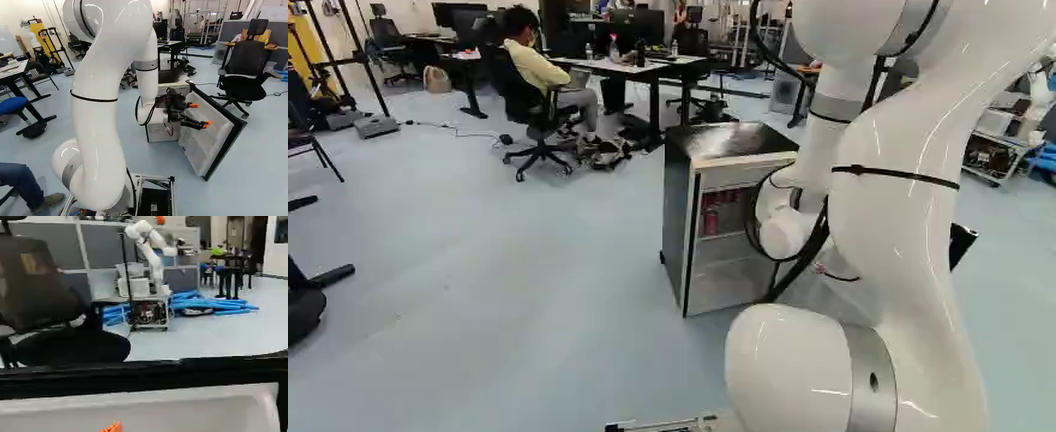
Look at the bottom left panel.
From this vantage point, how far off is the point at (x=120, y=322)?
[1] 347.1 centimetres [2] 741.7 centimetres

[1]

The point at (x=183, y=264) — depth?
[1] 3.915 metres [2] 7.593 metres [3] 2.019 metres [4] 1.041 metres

[1]

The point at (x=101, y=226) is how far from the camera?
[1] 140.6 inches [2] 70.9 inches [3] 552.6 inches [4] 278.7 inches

[1]

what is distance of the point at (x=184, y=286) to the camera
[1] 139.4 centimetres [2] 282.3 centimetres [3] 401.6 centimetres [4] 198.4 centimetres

[3]

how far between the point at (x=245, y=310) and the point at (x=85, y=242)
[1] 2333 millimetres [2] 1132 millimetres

[1]

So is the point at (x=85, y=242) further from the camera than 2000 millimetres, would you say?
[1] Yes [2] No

[1]

